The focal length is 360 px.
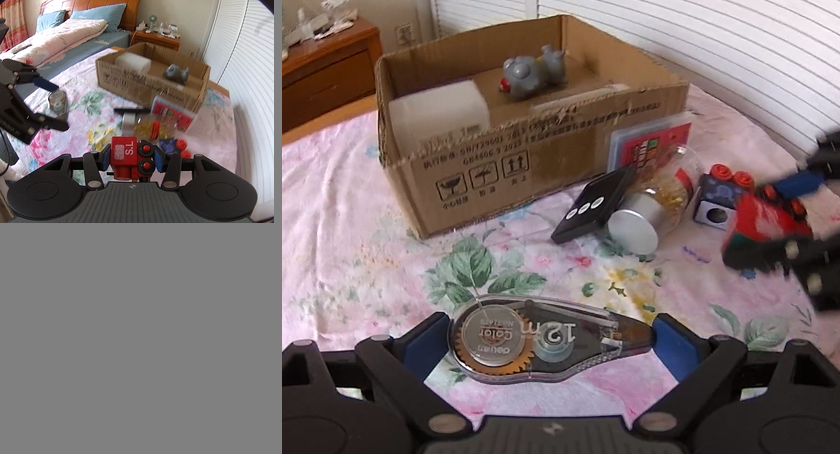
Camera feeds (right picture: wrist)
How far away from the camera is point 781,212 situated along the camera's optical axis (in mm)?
181

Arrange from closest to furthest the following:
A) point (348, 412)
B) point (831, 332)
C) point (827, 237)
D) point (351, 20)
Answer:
point (348, 412), point (827, 237), point (831, 332), point (351, 20)

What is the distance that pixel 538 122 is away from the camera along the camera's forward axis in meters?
0.239

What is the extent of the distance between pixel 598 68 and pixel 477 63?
155 mm

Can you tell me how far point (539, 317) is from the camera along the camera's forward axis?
0.147 m

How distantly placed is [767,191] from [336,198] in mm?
356

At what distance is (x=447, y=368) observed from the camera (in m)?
0.200

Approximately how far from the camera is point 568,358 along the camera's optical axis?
0.139 meters

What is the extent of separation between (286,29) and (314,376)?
1.499 m

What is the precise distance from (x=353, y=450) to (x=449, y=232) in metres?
0.235

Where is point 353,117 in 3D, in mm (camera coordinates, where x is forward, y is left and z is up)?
(395, 269, 144)

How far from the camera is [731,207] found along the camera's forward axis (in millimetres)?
257

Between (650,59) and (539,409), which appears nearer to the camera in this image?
(539,409)

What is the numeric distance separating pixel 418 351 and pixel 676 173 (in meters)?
0.212

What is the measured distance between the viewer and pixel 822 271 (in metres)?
0.126

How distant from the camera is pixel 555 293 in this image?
238 millimetres

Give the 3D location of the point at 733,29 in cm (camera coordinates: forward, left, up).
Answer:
(45.7, -27.4, 31.4)

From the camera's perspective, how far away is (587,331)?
0.145 m

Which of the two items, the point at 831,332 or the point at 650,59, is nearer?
the point at 831,332

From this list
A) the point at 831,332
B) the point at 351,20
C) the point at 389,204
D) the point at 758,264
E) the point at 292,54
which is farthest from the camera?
the point at 351,20

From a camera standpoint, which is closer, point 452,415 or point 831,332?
point 452,415

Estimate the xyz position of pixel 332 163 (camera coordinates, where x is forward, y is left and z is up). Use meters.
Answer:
(0.330, 0.248, 0.071)

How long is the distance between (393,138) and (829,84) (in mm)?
551
